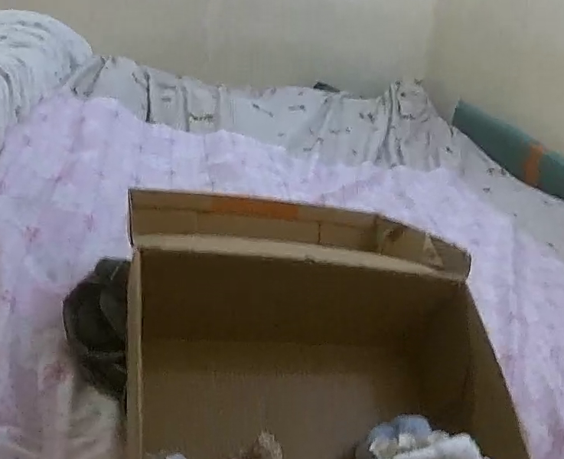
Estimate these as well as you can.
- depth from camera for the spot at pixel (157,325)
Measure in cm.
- It's 36.7 cm away.
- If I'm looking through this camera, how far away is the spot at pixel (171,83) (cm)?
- Maybe 126.2 cm.
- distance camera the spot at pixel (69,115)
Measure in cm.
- Its depth is about 79.2 cm.
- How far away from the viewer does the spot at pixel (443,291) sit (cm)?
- Around 40.8 cm.
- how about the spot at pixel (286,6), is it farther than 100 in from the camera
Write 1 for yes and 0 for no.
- 0
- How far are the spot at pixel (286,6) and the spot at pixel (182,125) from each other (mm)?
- That's roughly 964 mm.
